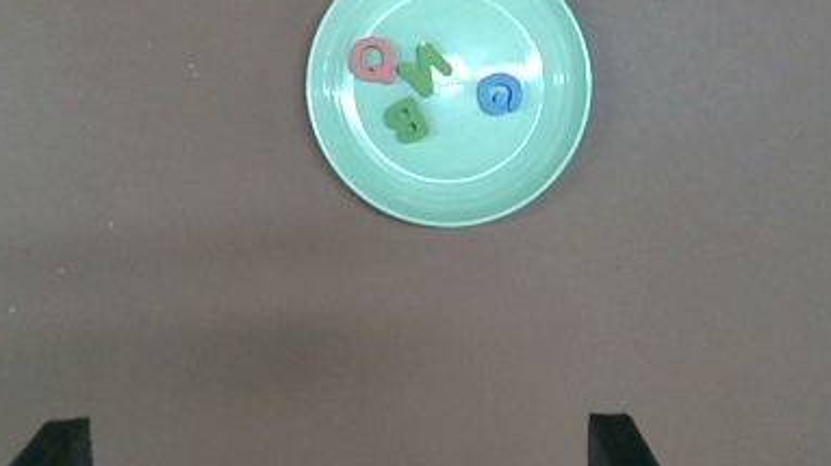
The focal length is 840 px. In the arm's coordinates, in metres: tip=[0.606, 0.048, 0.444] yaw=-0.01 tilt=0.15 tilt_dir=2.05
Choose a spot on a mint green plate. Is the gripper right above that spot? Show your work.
Mint green plate: pixel (489, 144)
Going straight down, the gripper lands at: (419, 221)
Error right in the picture ≈ 0.050 m
Error up in the picture ≈ 0.054 m
Picture right, in the arm's axes = (cos(yaw), sin(yaw)) = (cos(-0.01), sin(-0.01)) = (1.000, -0.010)
Picture up, in the arm's axes = (-sin(yaw), cos(yaw)) = (0.010, 1.000)
Move = error right × picture right + error up × picture up = 0.050 × (1.000, -0.010) + 0.054 × (0.010, 1.000) = (0.051, 0.053) m
New position = tip + move = (0.606, 0.048) + (0.051, 0.053) = (0.657, 0.101) m
Length of the move = √(0.051² + 0.053²) = 0.074 m
Lined up (within 0.02 m)? 0.074 ≥ 0.02, so no
